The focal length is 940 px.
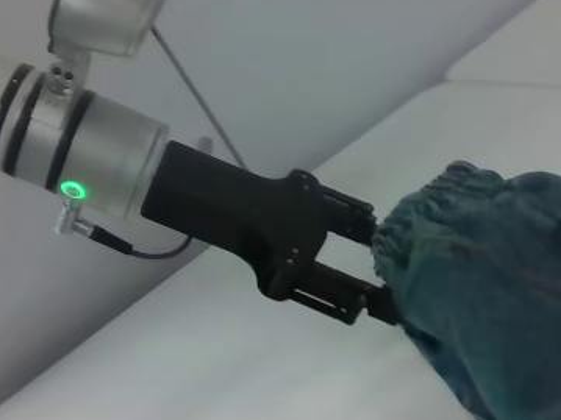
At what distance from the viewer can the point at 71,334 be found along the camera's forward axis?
0.816m

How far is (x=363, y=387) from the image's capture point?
52.7 centimetres

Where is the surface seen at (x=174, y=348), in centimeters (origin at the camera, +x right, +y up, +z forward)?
(-8.0, -10.4, 70.5)

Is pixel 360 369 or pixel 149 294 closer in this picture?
pixel 360 369

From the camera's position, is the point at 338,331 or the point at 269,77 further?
the point at 269,77

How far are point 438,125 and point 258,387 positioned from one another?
309mm

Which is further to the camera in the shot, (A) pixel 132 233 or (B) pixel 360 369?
(A) pixel 132 233

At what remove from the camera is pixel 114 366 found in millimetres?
740

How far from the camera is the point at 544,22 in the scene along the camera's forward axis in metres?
0.858

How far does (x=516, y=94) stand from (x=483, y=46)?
0.144 metres

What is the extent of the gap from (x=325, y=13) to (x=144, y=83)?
0.557 feet

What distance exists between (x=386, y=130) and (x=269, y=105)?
110 mm

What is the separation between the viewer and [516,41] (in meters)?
0.857

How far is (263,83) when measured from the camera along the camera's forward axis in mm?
813

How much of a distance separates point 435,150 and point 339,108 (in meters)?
0.126

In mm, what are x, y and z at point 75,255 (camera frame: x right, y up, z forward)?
(-173, -38, 795)

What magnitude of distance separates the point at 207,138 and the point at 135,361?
7.95 inches

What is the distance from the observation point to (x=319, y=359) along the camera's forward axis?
0.577m

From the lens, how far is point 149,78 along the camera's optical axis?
2.536 feet

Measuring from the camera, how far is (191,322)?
2.397 ft

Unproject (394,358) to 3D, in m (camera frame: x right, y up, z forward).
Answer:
(0.064, -0.083, 0.534)
